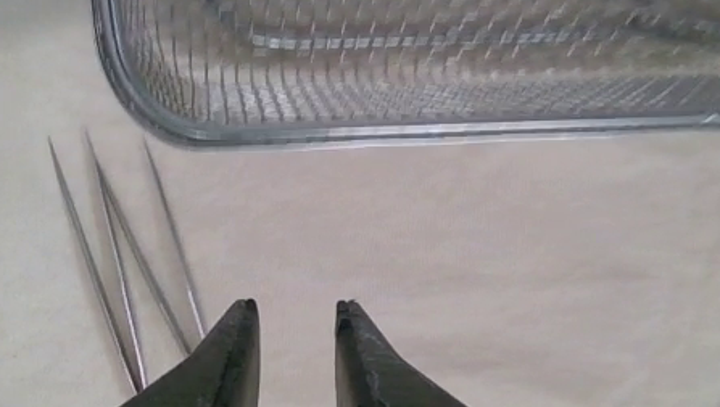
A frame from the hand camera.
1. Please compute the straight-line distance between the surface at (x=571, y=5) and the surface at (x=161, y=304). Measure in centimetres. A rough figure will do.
approx. 18 centimetres
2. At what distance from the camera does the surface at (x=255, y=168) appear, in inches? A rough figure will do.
approx. 9 inches
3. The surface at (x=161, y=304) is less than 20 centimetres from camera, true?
nope
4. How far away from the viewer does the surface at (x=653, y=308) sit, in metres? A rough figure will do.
approx. 0.29 metres
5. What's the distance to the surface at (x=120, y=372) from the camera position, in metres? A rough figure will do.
approx. 0.25 metres
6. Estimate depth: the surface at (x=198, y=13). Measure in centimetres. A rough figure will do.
approx. 22 centimetres
